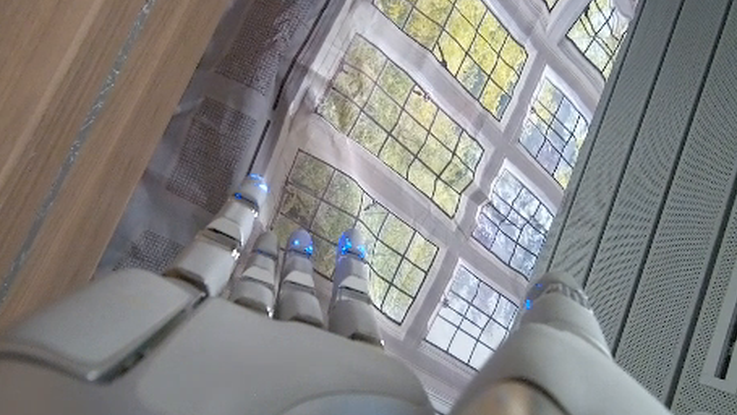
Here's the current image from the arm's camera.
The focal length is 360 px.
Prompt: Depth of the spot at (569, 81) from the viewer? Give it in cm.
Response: Estimated at 90.8 cm.

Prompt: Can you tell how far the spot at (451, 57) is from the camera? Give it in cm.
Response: Close to 74.7 cm.

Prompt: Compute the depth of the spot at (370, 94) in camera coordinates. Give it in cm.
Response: About 66.2 cm.

